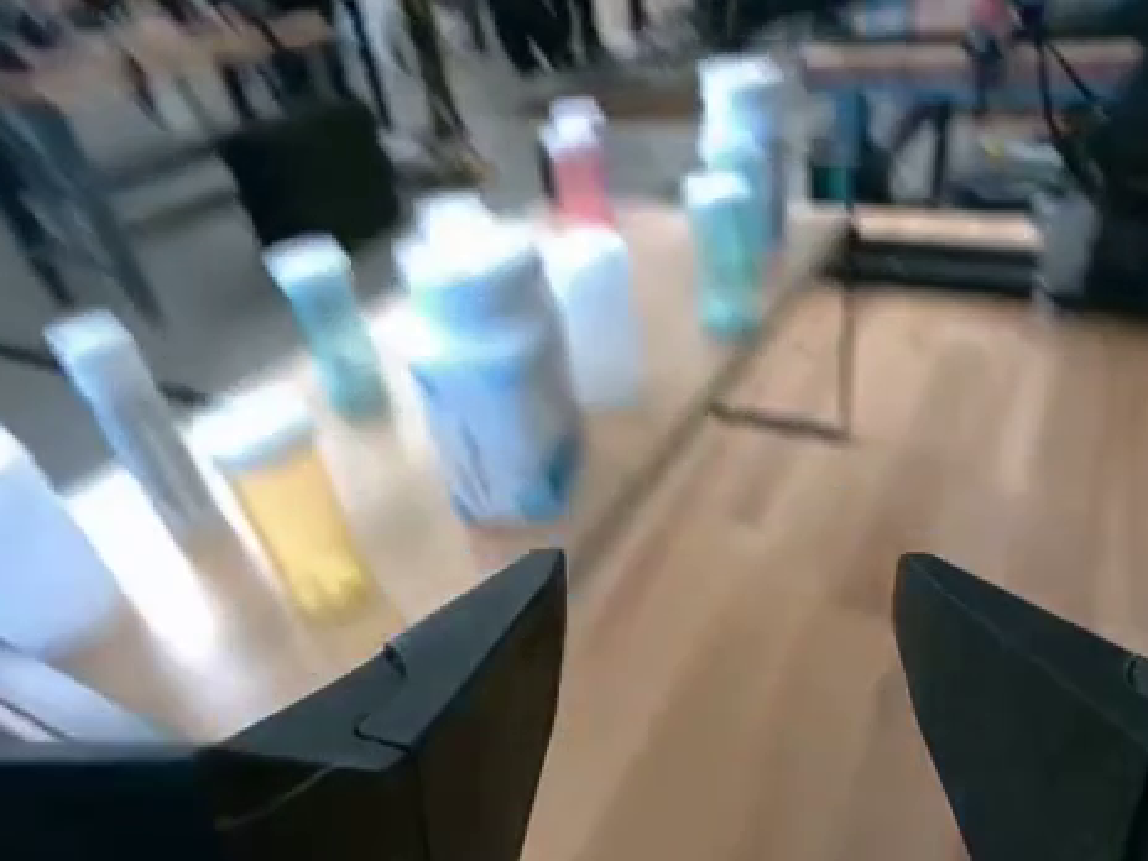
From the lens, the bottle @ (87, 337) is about 0.227 metres away.
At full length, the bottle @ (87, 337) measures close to 0.076 metres.
